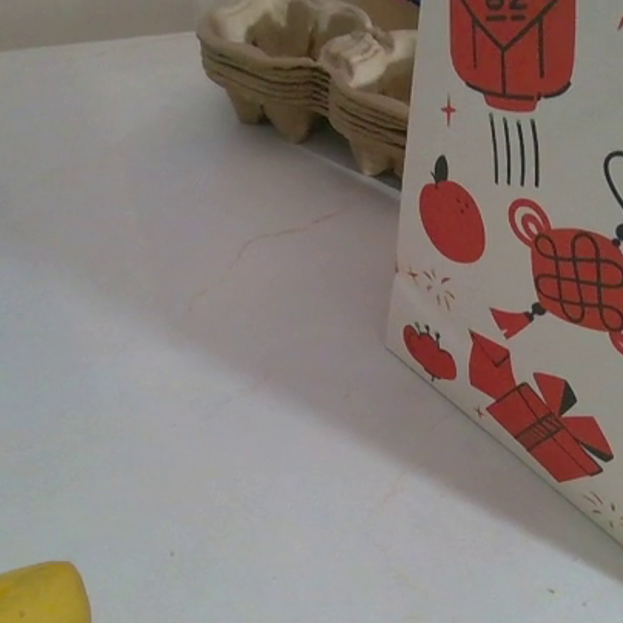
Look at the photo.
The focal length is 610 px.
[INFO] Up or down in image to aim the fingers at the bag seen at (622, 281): up
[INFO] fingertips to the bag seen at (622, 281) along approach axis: 11 centimeters
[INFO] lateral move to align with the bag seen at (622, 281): right 8 centimeters
